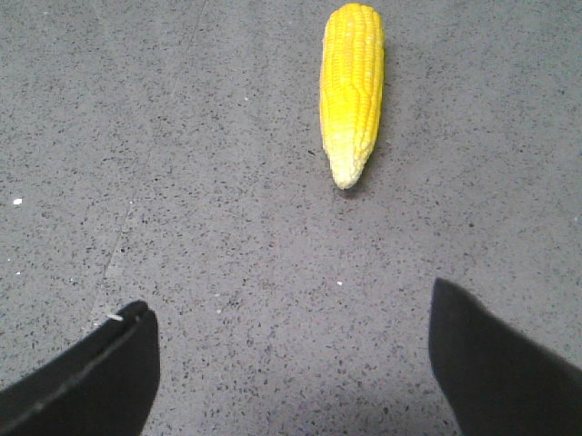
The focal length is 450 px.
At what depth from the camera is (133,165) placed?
1.105 ft

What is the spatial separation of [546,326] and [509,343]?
0.715 ft

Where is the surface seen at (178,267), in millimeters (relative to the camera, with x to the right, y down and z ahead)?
(-70, 39, 288)

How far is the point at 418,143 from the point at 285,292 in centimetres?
16.5

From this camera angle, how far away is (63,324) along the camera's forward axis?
0.871 feet

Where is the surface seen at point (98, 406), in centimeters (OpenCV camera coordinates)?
(-3.5, 3.7, 8.4)

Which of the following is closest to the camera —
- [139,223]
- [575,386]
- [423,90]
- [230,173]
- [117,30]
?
[575,386]

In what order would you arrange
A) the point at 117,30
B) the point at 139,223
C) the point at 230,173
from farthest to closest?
the point at 117,30, the point at 230,173, the point at 139,223

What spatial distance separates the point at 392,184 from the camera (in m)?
0.329

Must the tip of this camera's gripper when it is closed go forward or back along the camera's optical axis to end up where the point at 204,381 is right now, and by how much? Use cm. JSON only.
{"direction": "forward", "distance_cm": 13.0}

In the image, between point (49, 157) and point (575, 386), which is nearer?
point (575, 386)

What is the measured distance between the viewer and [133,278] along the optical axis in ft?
0.928

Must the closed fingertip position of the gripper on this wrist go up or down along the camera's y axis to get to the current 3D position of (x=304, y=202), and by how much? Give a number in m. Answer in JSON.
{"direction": "up", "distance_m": 0.036}

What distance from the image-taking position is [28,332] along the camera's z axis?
26.2 cm

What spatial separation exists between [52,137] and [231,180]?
14.7 cm

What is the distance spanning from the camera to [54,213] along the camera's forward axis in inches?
12.20

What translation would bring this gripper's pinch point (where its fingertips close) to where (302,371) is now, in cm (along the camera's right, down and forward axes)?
(0.5, 5.9, 13.5)

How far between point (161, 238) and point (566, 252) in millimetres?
268

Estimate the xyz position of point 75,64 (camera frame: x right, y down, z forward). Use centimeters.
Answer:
(-19.1, -12.9, 40.5)

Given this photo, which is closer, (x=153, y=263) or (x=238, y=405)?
(x=238, y=405)

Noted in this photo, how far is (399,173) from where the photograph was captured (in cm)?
33.5

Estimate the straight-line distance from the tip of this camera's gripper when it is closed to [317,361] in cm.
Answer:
14.9

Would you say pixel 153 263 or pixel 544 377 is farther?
pixel 153 263

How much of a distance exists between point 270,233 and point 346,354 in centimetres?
9.3

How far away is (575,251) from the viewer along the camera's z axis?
0.298m

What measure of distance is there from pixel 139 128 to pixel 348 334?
0.748ft

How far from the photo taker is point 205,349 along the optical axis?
257 millimetres
